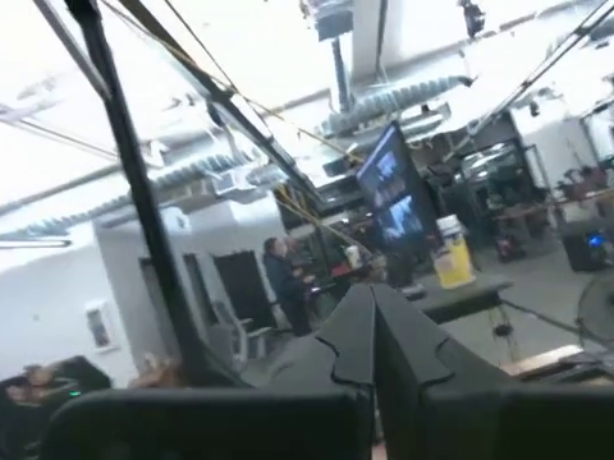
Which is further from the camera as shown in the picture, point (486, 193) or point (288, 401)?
point (486, 193)

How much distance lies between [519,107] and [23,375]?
528.0 centimetres

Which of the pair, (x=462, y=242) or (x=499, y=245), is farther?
(x=499, y=245)

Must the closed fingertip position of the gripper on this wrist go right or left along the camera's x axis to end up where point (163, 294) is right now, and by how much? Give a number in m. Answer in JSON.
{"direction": "left", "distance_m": 0.298}

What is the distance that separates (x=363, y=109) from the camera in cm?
483.4

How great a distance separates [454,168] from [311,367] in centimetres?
534.8

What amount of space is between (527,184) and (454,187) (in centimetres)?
84.6

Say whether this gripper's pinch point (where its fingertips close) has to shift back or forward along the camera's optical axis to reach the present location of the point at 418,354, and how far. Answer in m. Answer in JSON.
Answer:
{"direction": "back", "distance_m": 0.040}

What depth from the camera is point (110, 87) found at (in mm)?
867

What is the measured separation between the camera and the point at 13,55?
2882 millimetres

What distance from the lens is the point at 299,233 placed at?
468.7 centimetres

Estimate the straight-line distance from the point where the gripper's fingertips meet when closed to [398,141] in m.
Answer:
1.137

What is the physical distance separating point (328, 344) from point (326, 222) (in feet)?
15.064

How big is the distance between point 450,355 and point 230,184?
4.939 metres

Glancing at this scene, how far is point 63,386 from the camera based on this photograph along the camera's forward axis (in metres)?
1.960

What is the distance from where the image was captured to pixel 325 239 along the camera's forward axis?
4613 millimetres

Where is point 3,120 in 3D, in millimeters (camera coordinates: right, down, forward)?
(-2362, -854, 3361)

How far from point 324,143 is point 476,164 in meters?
1.898

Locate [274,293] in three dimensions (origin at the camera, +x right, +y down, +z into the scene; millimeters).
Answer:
(-347, 699, 4594)

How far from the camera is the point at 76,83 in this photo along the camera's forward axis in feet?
11.122

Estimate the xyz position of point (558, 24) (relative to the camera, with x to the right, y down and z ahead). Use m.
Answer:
(2.825, -2.305, 4.450)

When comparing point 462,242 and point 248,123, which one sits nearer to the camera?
point 462,242

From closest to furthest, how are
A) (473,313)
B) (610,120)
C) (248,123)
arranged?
(473,313), (248,123), (610,120)

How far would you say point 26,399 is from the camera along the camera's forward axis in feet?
6.271

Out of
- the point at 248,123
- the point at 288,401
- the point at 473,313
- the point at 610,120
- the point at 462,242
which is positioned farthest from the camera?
the point at 610,120

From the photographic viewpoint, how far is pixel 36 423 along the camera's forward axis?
1.865 meters

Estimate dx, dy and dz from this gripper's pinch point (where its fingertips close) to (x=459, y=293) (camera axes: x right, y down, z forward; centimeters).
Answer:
(42.9, 16.5, 106.8)
